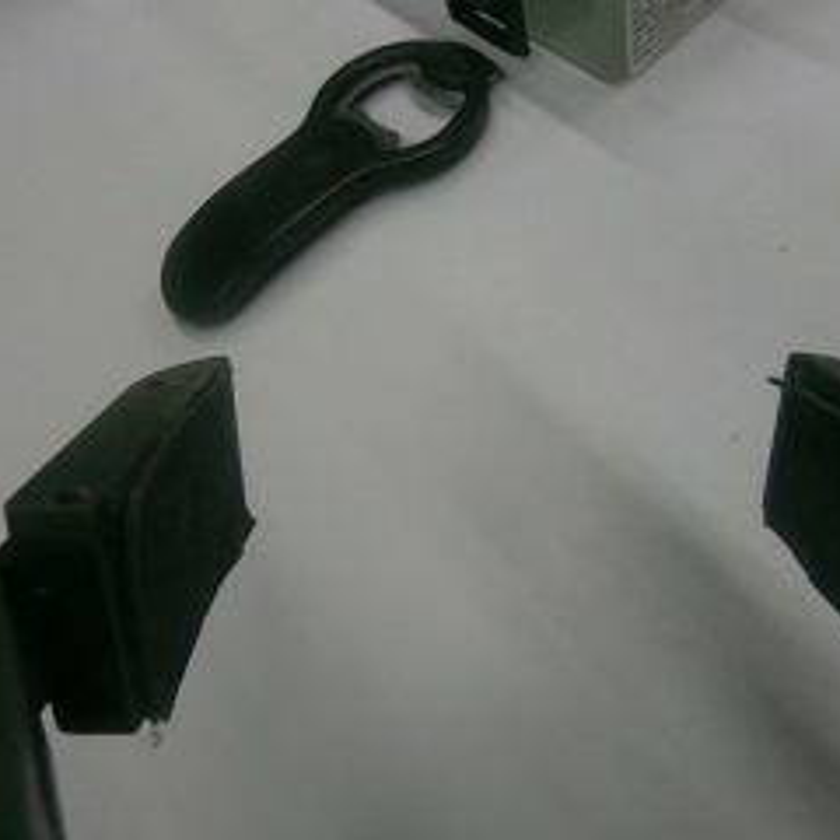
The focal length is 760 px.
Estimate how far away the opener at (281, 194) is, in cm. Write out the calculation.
Physical size: about 9.7 cm
Opposite edges: (161, 278), (481, 57)
Size in the image = sqrt((481 - 161)^2 + (278 - 57)^2) = 389 px
Depth = focal length * physical size / size in the image = 760 * 9.7 / 389 = 19.0 cm
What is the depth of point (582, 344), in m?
0.154
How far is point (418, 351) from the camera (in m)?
0.163
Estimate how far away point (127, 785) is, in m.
0.138
